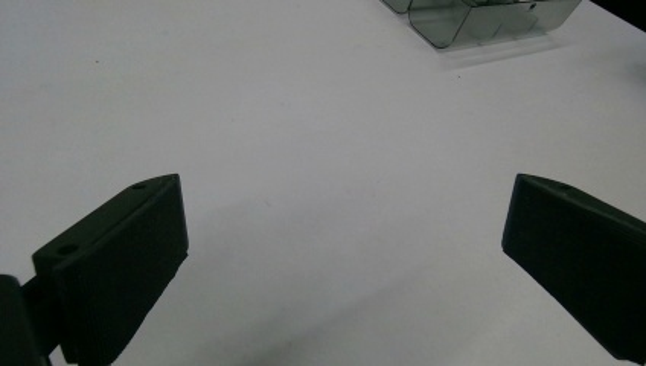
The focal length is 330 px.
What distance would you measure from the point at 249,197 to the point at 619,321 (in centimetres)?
13.7

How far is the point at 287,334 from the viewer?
13.0cm

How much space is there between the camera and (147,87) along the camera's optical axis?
0.191 m

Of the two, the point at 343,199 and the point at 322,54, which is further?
the point at 322,54

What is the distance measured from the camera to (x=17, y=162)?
149mm

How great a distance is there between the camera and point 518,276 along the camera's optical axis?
167mm

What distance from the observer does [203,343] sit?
12.2 centimetres

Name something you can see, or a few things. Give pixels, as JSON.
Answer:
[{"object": "clear compartment box", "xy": [488, 19]}]

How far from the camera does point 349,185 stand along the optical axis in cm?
18.0

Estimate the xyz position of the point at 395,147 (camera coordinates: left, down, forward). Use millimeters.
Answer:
(-44, -22, 204)

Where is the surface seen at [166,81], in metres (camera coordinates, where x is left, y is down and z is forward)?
(0.094, -0.061, 0.197)

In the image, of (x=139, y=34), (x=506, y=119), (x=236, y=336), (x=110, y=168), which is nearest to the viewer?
(x=236, y=336)

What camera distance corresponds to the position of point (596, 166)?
0.772 ft

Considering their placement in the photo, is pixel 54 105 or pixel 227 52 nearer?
pixel 54 105

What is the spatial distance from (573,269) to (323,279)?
9.4 centimetres

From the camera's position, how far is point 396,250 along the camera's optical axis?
16.2cm

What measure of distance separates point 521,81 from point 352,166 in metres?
0.199

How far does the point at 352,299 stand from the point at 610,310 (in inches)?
3.64
